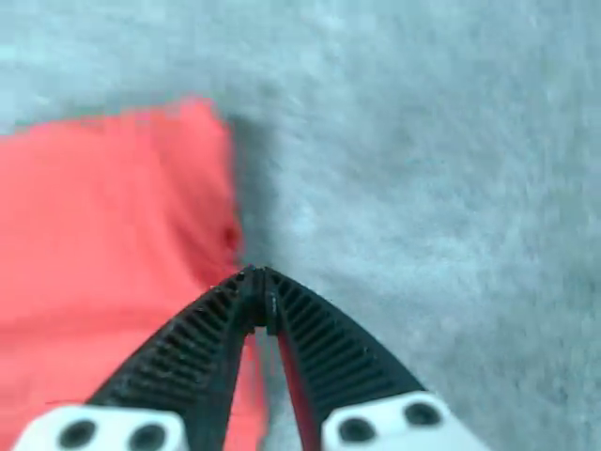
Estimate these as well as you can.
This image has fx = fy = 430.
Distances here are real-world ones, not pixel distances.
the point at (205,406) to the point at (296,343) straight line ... 2.5 cm
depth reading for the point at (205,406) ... 8.3 cm
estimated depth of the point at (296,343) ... 9.9 cm
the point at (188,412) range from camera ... 8.1 cm
